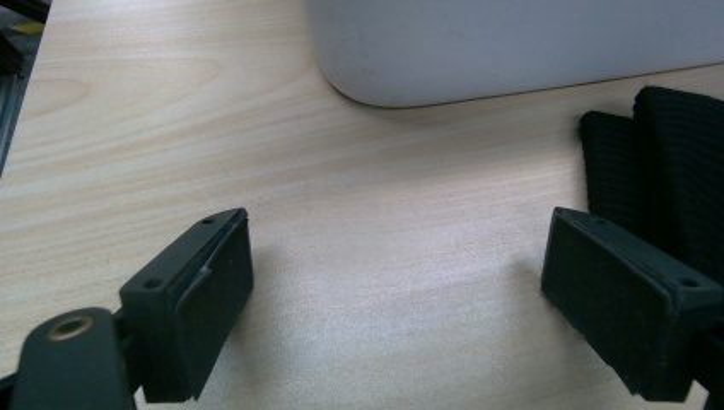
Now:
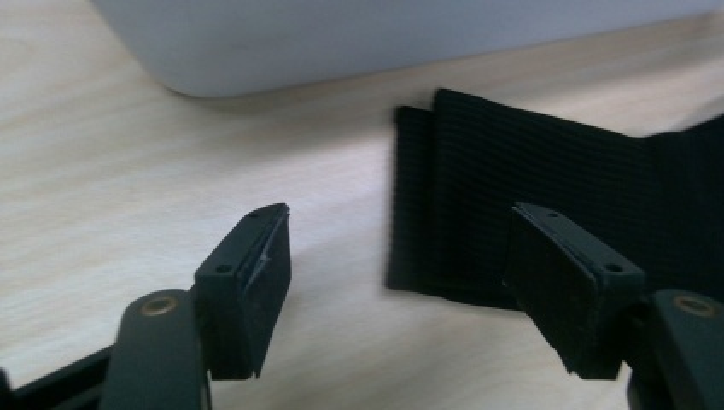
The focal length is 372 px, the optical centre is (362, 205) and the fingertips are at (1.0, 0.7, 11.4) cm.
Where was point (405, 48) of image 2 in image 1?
[608, 52]
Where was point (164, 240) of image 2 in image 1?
[342, 254]
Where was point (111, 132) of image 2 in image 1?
[288, 139]
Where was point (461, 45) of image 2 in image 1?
[668, 55]
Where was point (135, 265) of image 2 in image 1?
[310, 280]
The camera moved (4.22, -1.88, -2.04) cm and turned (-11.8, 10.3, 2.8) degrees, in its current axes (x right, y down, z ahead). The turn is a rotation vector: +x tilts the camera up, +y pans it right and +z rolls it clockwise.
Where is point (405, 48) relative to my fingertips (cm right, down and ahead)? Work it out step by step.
Same point in image 1: (608, 52)
Lens distortion: small
With the camera's turn undone = (608, 52) rotated by (11.8, -10.3, -2.8) degrees = (533, -37)
Shift in x = 533 − 405 = 128 px
Pixels from centre = 533 − 362 = 171 px
Depth = (focal length × move right − pixels from centre × move ahead) ÷ shift = (372 × 4.22 − 171 × (-2.04)) ÷ 128 = (1569.84 − (-348.84)) ÷ 128 = 1918.68 ÷ 128 = 15.0 cm
Right of the camera = (x − centre x) × depth ÷ focal length = (405 − 362) × 15.0 ÷ 372 = 1.7 cm
Down from the camera = (y − centre y) × depth ÷ focal length = (48 − 205) × 15.0 ÷ 372 = -6.3 cm
Offset = (right, down, depth) − fingertips = (1.7, -6.3, 15.0) − (1.0, 0.7, 11.4) = (0.7, -7.0, 3.6) cm
Is that point where the fingertips would close? no
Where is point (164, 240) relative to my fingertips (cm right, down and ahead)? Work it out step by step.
Same point in image 1: (342, 254)
Lens distortion: small
With the camera's turn undone = (342, 254) rotated by (11.8, -10.3, -2.8) degrees = (274, 180)
Shift in x = 274 − 164 = 110 px
Pixels from centre = 274 − 362 = -88 px
Depth = (focal length × move right − pixels from centre × move ahead) ÷ shift = (372 × 4.22 − (-88) × (-2.04)) ÷ 110 = (1569.84 − 179.52) ÷ 110 = 1390.32 ÷ 110 = 12.6 cm
Right of the camera = (x − centre x) × depth ÷ focal length = (164 − 362) × 12.6 ÷ 372 = -6.7 cm
Down from the camera = (y − centre y) × depth ÷ focal length = (240 − 205) × 12.6 ÷ 372 = 1.2 cm
Offset = (right, down, depth) − fingertips = (-6.7, 1.2, 12.6) − (1.0, 0.7, 11.4) = (-7.7, 0.5, 1.2) cm
Is that point where the fingertips would close? no
